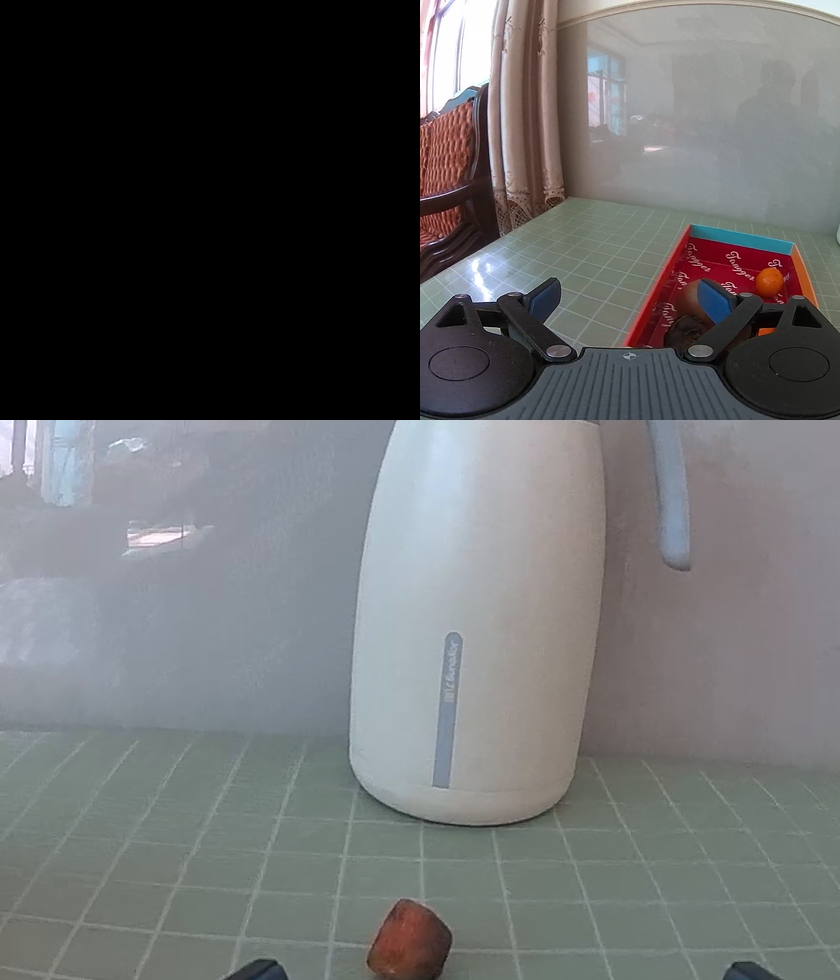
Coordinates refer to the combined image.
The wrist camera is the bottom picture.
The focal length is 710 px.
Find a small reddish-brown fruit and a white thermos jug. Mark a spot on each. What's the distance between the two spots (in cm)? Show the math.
Small reddish-brown fruit: pixel (411, 946), depth ~ 23.6 cm
White thermos jug: pixel (487, 575), depth ~ 30.8 cm
Difference in the image plane ~ 15.3 cm
Depth difference = 30.8 - 23.6 = 7.2 cm
Distance = sqrt(difference in the image plane**2 + depth difference**2) = sqrt(15.3**2 + 7.2**2) = 16.9 cm
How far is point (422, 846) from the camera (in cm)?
34.0
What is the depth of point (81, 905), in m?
0.259
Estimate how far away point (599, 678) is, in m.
0.460
